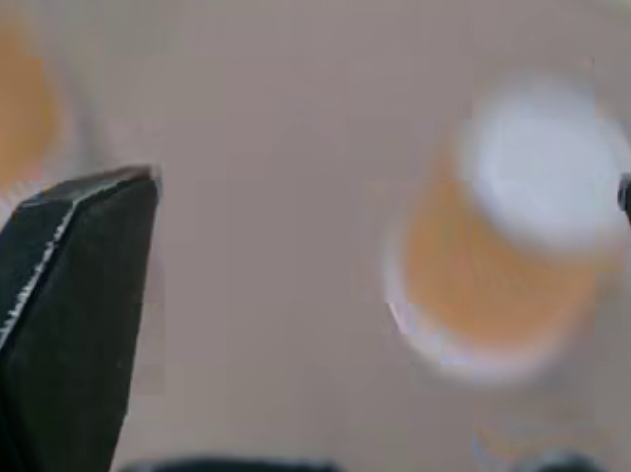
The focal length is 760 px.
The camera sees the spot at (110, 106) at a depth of 12.0 in.
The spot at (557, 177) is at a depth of 8.0 in.
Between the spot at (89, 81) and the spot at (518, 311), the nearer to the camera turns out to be the spot at (518, 311).
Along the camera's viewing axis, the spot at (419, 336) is 10.2 in out.
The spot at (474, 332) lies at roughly 9.2 in from the camera.
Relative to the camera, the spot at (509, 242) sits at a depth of 7.8 in.
